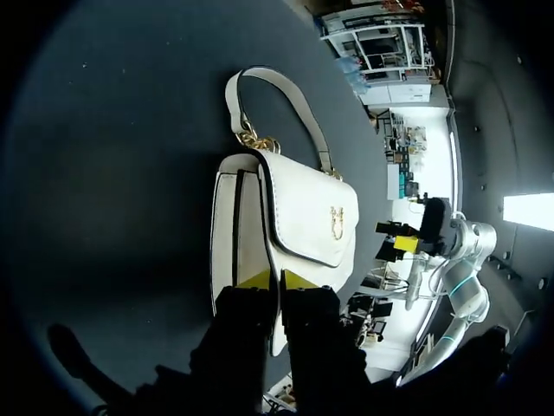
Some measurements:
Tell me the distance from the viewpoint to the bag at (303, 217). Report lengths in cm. About 12.4 centimetres
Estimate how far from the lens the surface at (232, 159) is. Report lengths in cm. About 11.7 centimetres
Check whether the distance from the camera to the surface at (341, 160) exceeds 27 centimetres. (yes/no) Yes
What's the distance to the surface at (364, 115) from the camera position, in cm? About 56.5 centimetres
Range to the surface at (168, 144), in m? About 0.099 metres
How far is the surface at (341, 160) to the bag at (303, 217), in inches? About 10.5 inches
